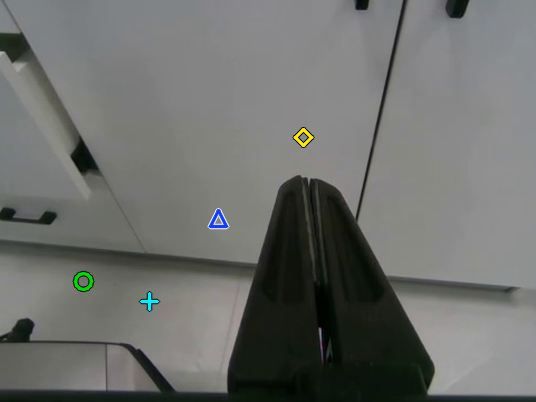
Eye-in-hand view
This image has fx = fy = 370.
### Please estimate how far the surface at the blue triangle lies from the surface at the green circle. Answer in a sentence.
The distance from the surface at the blue triangle to the surface at the green circle is 15.4 inches.

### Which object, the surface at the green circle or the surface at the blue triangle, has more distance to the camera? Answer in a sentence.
Given the surface at the green circle and the surface at the blue triangle, the farther one from the lens is the surface at the green circle.

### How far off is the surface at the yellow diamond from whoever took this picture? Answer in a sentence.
The camera depth at the surface at the yellow diamond is 18.1 inches.

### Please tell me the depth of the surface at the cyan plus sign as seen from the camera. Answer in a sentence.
The surface at the cyan plus sign appears at a camera distance of 30.2 inches.

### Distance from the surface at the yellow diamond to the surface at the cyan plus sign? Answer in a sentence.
The estimated distance from the surface at the yellow diamond to the surface at the cyan plus sign is 20.2 inches.

